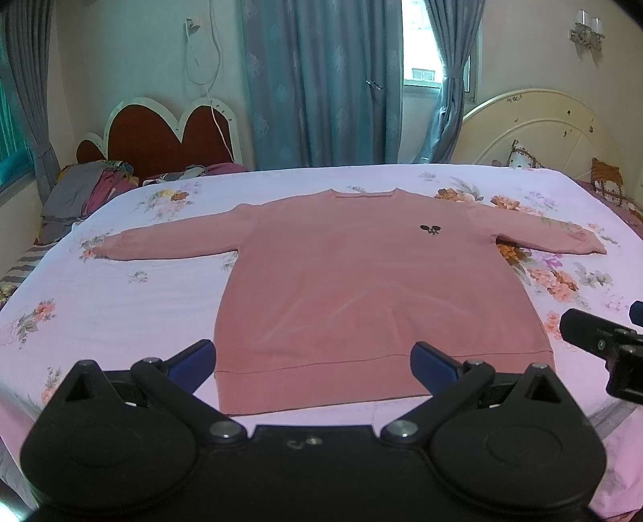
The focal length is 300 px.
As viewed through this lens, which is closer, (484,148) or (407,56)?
(407,56)

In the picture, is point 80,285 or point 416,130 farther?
point 416,130

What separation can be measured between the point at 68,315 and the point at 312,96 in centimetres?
152.0

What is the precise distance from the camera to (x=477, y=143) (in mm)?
1505

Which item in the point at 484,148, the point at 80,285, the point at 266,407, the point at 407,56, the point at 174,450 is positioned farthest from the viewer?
the point at 484,148

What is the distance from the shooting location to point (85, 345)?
0.381 m

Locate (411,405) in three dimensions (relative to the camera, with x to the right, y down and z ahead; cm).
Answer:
(10.7, 14.6, 29.5)

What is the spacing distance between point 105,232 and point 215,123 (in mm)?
1194

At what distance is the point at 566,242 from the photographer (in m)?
0.516

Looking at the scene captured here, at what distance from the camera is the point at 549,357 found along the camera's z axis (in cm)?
30.5

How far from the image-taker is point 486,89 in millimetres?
1342

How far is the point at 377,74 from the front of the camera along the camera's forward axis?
1.302m

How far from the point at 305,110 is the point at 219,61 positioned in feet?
2.070

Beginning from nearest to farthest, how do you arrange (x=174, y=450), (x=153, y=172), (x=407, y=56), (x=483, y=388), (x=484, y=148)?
(x=174, y=450) < (x=483, y=388) < (x=407, y=56) < (x=484, y=148) < (x=153, y=172)

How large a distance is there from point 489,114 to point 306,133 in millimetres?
1126

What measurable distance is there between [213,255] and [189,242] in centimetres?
8.8

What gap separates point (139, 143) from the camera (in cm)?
161.9

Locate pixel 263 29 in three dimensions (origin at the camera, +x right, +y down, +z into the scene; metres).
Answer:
(-0.278, -1.306, 1.183)

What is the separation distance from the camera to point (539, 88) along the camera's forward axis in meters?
1.205

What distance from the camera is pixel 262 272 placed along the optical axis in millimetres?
503

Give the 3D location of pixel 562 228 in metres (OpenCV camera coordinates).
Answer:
(0.636, -0.115, 0.562)

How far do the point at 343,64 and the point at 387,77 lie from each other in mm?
242

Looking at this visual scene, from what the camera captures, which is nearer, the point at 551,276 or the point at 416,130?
the point at 551,276
